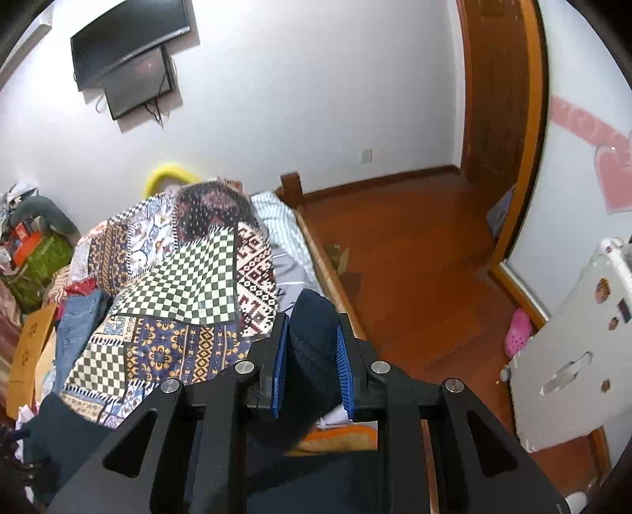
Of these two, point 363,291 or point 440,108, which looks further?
point 440,108

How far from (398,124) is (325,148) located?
21.59 inches

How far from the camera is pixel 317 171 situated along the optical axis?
4.895 ft

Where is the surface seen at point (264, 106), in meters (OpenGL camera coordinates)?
(-0.247, 0.858, -1.139)

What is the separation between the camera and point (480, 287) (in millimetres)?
887

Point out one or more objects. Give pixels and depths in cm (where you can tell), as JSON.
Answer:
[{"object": "pants", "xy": [312, 336], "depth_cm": 11.3}, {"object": "orange-brown floor", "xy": [415, 269], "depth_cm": 103.4}, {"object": "jeans", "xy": [75, 328]}, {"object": "wooden door", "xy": [498, 99]}, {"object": "bedspread", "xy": [178, 301], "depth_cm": 40.5}, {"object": "wall-mounted screen", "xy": [130, 44]}]

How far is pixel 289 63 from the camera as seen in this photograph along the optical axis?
993mm

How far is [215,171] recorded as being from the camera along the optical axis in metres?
1.31

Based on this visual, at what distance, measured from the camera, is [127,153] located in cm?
102.9

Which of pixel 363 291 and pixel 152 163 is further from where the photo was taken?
pixel 152 163

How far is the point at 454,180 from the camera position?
1576mm

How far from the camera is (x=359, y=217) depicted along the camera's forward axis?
1372 mm

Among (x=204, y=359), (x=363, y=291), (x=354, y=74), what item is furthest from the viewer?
(x=354, y=74)

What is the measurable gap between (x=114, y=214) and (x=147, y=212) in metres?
1.00

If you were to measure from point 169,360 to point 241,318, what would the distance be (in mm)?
143

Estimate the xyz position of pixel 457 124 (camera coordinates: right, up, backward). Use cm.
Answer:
(116.3, 107.7, -142.9)

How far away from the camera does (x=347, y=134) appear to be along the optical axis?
137.1 centimetres

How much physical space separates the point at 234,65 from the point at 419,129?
1283mm
